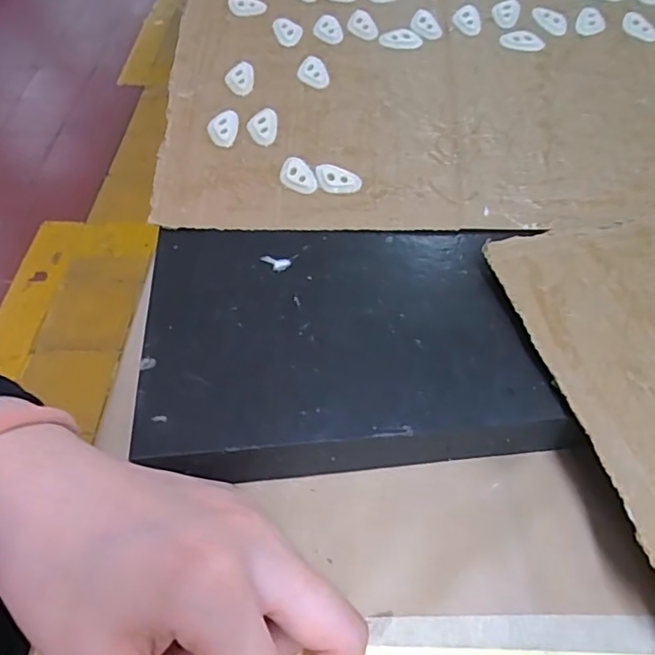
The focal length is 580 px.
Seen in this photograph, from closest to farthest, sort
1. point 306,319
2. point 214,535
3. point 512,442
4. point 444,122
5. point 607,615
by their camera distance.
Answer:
point 214,535
point 607,615
point 512,442
point 306,319
point 444,122

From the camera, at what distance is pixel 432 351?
25.5cm

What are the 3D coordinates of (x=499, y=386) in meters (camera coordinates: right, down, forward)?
(0.072, 0.025, 0.241)

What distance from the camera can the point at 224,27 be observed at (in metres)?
0.377

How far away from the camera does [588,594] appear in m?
0.213

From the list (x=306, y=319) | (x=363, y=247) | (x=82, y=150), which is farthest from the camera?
(x=82, y=150)

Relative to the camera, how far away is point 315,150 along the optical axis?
325 mm

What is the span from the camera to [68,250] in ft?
4.522

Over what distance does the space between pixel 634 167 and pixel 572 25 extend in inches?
4.35

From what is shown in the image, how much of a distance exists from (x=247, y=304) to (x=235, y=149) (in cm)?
10.7

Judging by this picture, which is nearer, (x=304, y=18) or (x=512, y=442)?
(x=512, y=442)

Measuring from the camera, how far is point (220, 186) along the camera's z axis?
1.041 feet

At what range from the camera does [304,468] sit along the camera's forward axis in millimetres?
241

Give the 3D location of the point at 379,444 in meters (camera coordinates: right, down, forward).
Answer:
(0.021, 0.047, 0.234)

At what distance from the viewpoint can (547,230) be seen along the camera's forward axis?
0.955 ft

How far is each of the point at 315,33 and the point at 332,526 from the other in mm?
303

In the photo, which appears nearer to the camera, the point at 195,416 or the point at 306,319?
the point at 195,416

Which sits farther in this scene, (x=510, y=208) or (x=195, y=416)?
(x=510, y=208)

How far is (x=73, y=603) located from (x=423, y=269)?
0.656 ft

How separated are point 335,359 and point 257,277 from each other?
64 millimetres

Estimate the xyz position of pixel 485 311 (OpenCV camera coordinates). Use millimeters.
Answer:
(73, -8, 267)

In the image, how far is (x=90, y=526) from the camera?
0.580 feet

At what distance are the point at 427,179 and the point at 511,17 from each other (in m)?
0.138
